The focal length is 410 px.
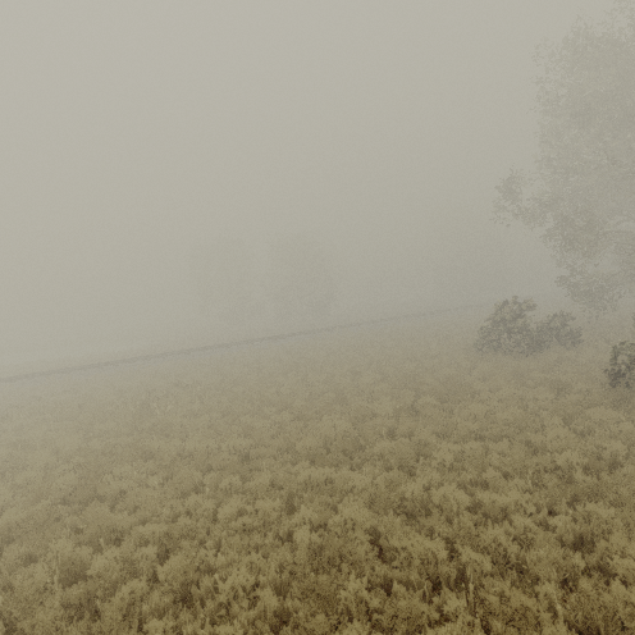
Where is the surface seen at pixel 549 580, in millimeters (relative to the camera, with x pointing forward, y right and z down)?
(6388, 3348, 3780)

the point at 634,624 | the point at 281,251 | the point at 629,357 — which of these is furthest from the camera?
the point at 281,251

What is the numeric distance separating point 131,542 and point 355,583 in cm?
450

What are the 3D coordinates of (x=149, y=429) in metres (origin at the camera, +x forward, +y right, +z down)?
(14.93, -6.10, 4.00)

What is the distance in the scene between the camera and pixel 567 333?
21977 millimetres

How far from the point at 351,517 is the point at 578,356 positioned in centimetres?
1677

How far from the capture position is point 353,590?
20.2 ft

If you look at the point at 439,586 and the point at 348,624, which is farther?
the point at 439,586

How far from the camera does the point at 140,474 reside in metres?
11.0

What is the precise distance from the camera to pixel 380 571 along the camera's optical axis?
679 cm

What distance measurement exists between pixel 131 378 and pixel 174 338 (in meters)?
28.1

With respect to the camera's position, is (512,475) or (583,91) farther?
(583,91)

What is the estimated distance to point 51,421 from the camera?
16.9m

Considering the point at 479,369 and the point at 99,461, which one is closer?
the point at 99,461

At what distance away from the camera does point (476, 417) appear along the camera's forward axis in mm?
12839

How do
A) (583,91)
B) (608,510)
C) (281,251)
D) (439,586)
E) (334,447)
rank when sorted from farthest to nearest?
1. (281,251)
2. (583,91)
3. (334,447)
4. (608,510)
5. (439,586)

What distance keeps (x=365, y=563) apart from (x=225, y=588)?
216 cm

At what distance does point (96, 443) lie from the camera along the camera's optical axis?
45.8 feet

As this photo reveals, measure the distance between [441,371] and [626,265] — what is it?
79.3ft

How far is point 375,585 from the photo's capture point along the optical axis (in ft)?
21.8
